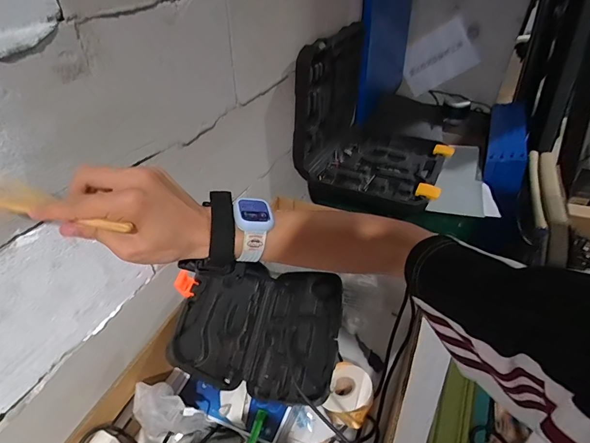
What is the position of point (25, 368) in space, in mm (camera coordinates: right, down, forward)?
(-345, 187, 482)

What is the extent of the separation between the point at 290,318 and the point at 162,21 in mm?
525

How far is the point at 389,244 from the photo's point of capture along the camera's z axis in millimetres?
386

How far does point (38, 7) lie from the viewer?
38.5cm

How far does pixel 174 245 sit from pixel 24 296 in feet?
0.856

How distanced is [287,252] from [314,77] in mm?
705

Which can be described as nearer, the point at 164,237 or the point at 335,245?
the point at 164,237

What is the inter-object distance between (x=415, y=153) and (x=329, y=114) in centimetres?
33.1

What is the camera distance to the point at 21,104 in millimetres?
396

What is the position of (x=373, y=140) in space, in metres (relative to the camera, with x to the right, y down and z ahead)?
(0.278, -0.286, 1.330)

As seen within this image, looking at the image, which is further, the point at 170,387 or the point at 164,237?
the point at 170,387

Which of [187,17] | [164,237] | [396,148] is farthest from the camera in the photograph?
[396,148]

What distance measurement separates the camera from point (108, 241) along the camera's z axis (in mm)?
314

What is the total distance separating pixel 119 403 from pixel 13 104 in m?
0.429

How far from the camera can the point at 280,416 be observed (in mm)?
609

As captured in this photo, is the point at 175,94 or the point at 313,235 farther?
the point at 175,94

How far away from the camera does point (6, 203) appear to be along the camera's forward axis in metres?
0.312

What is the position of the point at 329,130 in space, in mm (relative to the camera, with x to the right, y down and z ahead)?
(108, -288, 1191)

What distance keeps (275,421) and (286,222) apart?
40.0 cm

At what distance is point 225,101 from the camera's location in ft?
2.280

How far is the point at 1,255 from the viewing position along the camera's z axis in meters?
0.417

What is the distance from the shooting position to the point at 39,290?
46.6cm

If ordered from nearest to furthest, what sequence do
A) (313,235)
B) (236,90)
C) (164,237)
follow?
(164,237) → (313,235) → (236,90)
